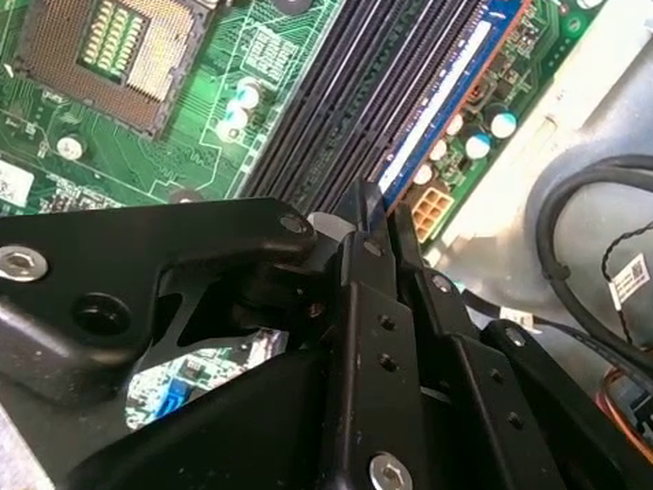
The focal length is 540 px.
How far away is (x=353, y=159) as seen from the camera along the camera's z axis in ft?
0.561

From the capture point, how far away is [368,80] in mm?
160

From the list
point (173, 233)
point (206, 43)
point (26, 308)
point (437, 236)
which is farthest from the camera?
point (437, 236)

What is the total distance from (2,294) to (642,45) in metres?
0.183

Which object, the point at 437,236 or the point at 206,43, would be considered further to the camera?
the point at 437,236

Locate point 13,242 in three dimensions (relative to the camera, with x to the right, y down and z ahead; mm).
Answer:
(-41, 0, 73)

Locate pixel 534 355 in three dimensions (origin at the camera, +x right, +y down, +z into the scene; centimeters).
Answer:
(4.4, 2.3, 11.1)

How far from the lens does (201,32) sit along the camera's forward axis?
15.5cm

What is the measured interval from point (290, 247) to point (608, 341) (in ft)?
0.507

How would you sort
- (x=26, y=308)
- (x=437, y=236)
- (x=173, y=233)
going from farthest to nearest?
(x=437, y=236) > (x=173, y=233) > (x=26, y=308)

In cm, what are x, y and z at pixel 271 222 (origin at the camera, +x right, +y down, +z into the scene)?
(-1.1, -0.5, 10.8)

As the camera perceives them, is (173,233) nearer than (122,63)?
Yes

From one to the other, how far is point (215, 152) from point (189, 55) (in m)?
0.031

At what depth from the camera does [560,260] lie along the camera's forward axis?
21.2 cm

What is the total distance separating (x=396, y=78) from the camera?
159 mm

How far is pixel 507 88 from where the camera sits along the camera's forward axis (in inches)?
6.47

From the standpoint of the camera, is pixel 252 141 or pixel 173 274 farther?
pixel 252 141

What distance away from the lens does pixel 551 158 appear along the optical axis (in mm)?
193

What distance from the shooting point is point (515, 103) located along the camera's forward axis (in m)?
0.167

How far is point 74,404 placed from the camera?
0.068 meters

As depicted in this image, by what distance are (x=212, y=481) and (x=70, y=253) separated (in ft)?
0.121

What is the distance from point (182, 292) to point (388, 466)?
0.045 m

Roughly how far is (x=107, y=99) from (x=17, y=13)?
3.1cm
